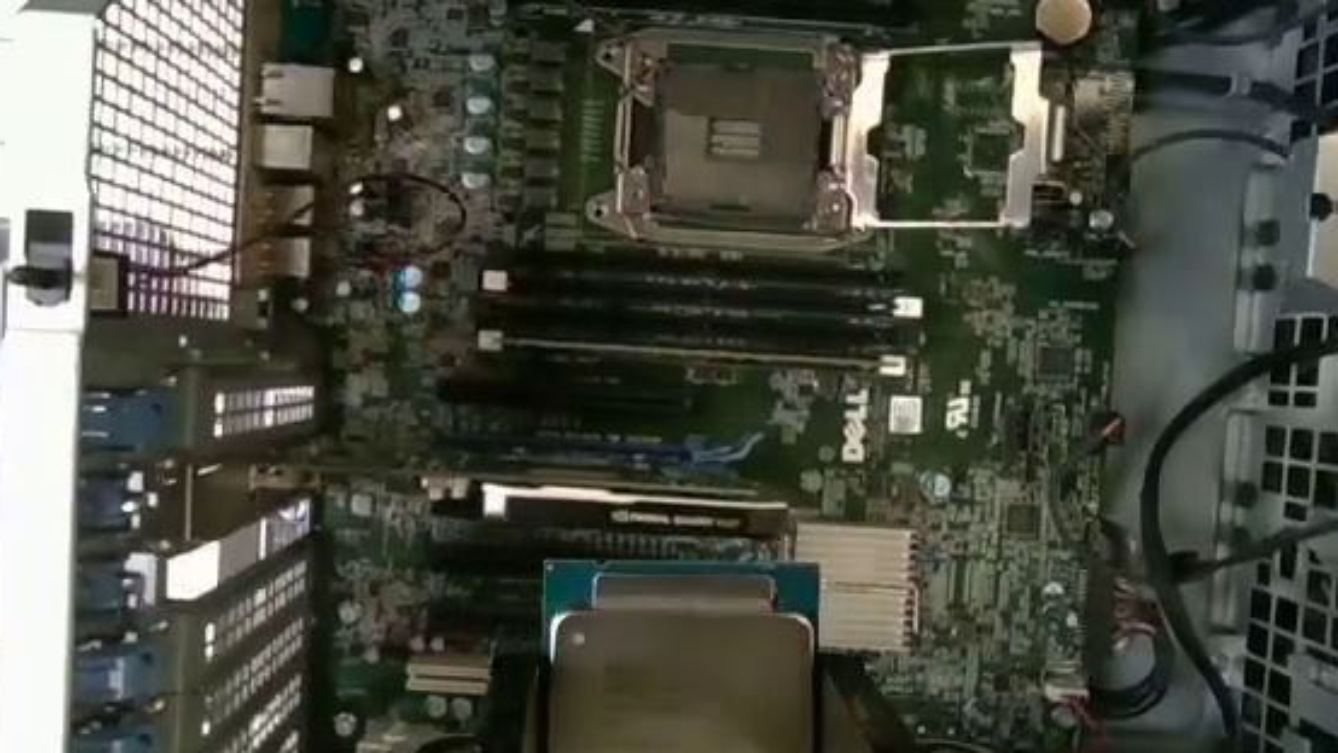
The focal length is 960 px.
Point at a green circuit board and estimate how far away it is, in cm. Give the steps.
Pixel: (885, 380)
Opposite edges: (314, 308), (1111, 329)
Span in the image = sqrt((1111 - 314)^2 + (329 - 308)^2) = 797 px
Physical span: about 28.8 cm
Depth = focal length * physical span / span in the image = 960 * 28.8 / 797 = 34.7 cm
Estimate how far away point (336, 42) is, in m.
0.34
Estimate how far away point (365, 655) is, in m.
0.34
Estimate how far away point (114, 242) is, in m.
0.23
